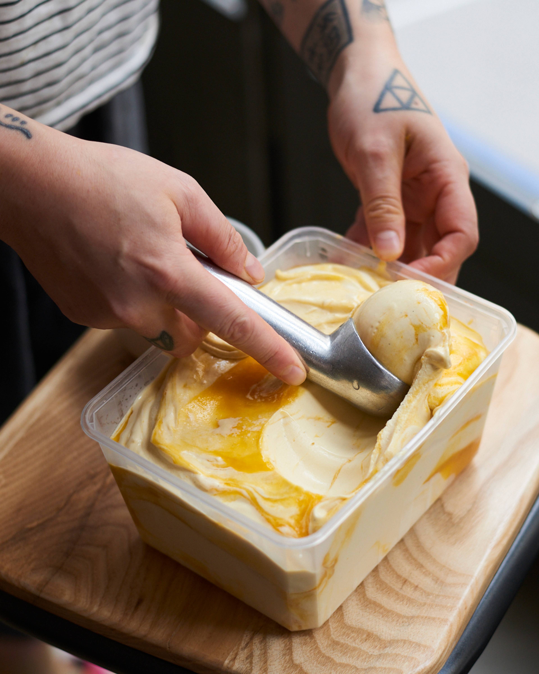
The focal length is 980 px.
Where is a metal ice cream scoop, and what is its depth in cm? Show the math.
Position in the image: (324, 350)
Edge pixels: (190, 249), (397, 405)
Span in the image = √((397 - 190)² + (405 - 249)²) = 259 px
Physical span ≈ 14.8 cm
Distance = focal length · physical span / span in the image = 980 · 14.8 / 259 = 56.0 cm
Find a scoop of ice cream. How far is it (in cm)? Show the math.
Position in the image: (404, 326)
Edge pixels: (377, 291), (440, 366)
Span in the image = √((440 - 377)² + (366 - 291)²) = 98 px
Physical span ≈ 5.5 cm
Distance = focal length · physical span / span in the image = 980 · 5.5 / 98 = 55.0 cm
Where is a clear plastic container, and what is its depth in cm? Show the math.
Position in the image: (354, 524)
Edge pixels: (169, 554), (513, 335)
Span in the image = √((513 - 169)² + (554 - 335)²) = 408 px
Physical span ≈ 22.6 cm
Distance = focal length · physical span / span in the image = 980 · 22.6 / 408 = 54.3 cm
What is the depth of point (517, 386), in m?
0.67
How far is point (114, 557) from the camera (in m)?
0.59
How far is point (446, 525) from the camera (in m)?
0.59
